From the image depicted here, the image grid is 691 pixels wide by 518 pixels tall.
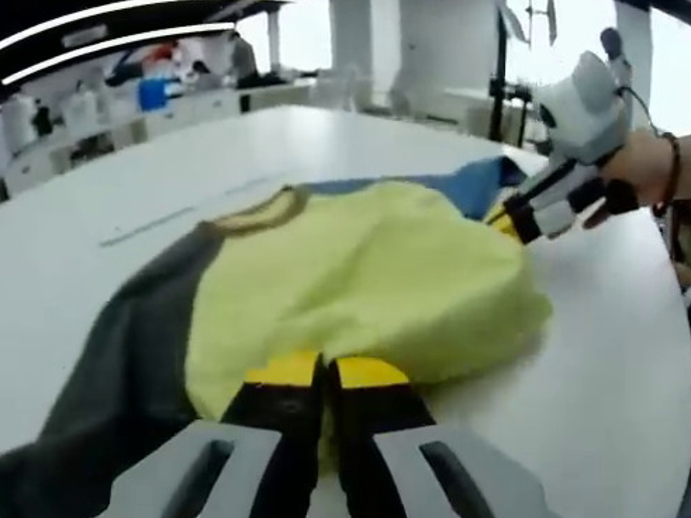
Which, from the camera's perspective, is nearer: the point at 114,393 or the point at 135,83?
the point at 114,393

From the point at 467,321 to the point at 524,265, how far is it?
48 millimetres

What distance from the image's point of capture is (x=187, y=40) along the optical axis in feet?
14.27

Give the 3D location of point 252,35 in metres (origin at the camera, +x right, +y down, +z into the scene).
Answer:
(-1.936, -4.746, 4.859)

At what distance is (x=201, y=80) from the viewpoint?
3.34 m

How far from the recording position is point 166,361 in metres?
0.15

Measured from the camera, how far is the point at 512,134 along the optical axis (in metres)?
1.54

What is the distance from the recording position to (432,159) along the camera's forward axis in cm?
47.5

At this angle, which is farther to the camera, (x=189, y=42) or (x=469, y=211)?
(x=189, y=42)

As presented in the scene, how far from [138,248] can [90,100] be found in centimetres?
206.3

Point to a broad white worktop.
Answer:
[31,304]

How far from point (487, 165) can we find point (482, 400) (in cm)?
33.8

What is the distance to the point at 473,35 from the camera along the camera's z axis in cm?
331.3

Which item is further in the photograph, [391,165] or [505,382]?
[391,165]

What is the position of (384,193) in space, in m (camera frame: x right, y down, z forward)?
(0.042, -0.069, 0.311)

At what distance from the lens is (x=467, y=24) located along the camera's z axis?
326.2 centimetres

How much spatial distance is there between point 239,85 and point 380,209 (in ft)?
9.04

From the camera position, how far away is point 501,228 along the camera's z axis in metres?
0.23
